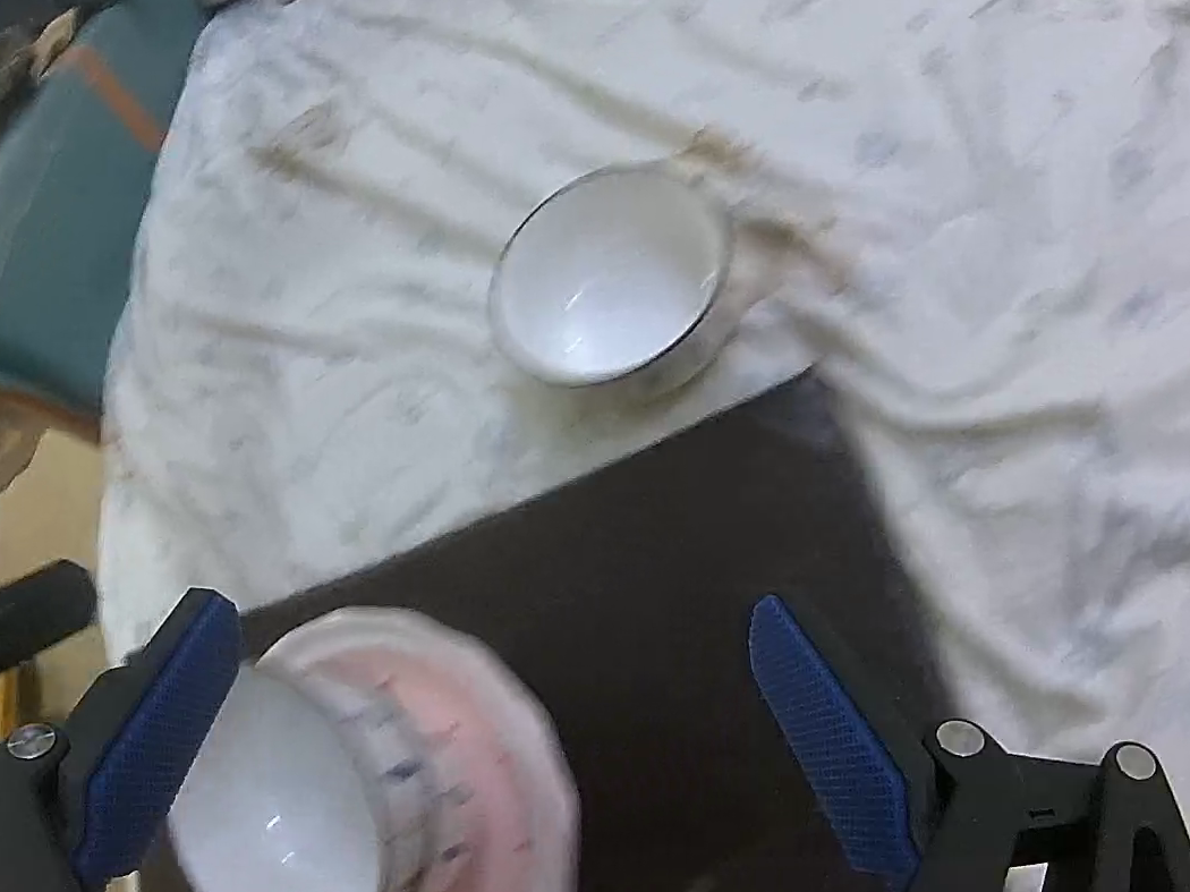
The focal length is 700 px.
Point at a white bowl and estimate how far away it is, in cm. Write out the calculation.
Pixel: (608, 282)
Opposite edges: (609, 169), (609, 381)
Span in pixels = 381 − 169 = 212 px
True span ≈ 10.4 cm
Depth = focal length × true span / span in pixels = 700 × 10.4 / 212 = 34.3 cm
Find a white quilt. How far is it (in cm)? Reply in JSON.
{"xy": [1047, 52], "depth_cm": 24.7}
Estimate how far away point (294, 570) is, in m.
0.395
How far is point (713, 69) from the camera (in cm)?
36.2
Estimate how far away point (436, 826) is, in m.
0.206
